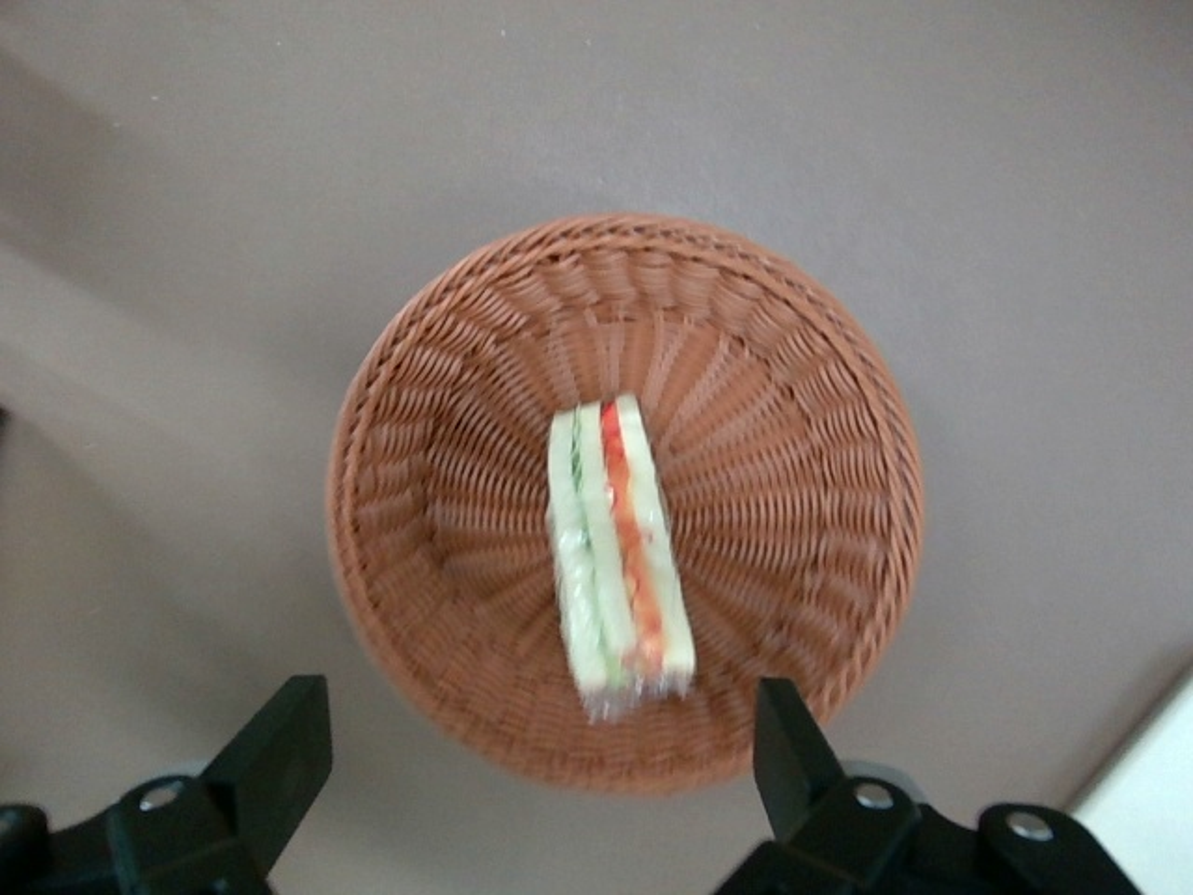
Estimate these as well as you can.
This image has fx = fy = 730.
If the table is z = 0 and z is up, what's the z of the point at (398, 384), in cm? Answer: Its height is 4.7 centimetres.
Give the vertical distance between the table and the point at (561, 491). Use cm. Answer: It's 6.7 centimetres up.
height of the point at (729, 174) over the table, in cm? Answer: Its height is 0.0 centimetres.
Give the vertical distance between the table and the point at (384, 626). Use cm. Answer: It's 5.5 centimetres up.
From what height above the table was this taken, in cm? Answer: The camera is at 39.9 centimetres.
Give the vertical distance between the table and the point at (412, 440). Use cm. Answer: It's 2.3 centimetres up.
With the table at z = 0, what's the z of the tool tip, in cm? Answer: I'd estimate 24.8 centimetres.
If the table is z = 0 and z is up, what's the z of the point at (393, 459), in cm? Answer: It's 3.3 centimetres up.
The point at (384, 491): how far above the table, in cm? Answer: Its height is 3.6 centimetres.
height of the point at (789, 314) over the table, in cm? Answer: It's 4.9 centimetres up.
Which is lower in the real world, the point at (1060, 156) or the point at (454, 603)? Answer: The point at (1060, 156) is lower.
